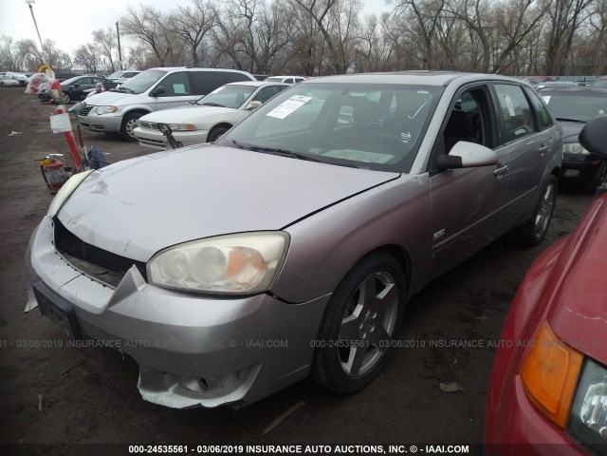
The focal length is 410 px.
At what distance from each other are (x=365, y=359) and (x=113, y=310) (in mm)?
1313

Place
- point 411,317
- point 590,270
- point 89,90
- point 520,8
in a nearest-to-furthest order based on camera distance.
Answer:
point 590,270
point 411,317
point 89,90
point 520,8

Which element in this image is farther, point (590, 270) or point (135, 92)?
point (135, 92)

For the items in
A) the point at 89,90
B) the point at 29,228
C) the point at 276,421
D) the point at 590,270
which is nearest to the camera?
the point at 590,270

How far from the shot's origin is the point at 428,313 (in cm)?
297

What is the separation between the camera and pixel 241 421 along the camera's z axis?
6.54 feet

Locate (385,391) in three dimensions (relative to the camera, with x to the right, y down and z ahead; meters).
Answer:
(0.44, 0.88, 2.21)

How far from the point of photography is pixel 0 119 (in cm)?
1582

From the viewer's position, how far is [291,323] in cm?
170

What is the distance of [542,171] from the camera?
12.6 ft

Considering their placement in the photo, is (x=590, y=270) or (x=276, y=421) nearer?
(x=590, y=270)

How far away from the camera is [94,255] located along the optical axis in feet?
6.39

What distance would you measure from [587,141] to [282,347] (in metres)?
2.08

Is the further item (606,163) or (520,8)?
(520,8)

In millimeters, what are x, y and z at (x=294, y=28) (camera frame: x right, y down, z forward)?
(-932, -20643, 42438)

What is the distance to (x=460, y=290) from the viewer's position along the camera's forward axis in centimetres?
334

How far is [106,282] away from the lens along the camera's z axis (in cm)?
185

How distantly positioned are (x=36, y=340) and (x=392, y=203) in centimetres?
233

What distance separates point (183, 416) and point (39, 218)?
12.4 feet

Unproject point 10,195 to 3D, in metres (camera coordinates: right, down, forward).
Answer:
(-4.09, -0.46, 5.74)

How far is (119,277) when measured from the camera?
185 centimetres

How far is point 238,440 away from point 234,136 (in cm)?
211

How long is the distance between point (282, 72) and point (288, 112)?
142 ft
